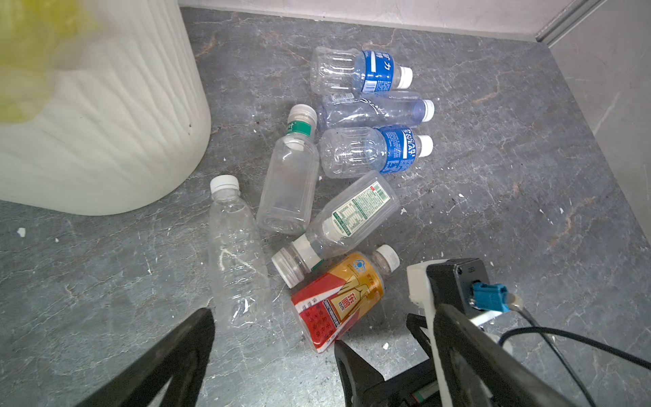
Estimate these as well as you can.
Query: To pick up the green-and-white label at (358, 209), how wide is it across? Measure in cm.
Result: Best guess: 2.8 centimeters.
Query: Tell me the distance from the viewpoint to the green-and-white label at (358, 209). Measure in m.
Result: I'd estimate 0.263 meters.
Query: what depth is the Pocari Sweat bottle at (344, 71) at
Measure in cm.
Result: 32.9 centimeters or so.
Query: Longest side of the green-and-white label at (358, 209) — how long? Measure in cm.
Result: Around 7.3 centimeters long.
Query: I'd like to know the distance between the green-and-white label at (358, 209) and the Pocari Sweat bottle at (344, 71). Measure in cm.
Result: 19.4 centimeters or so.
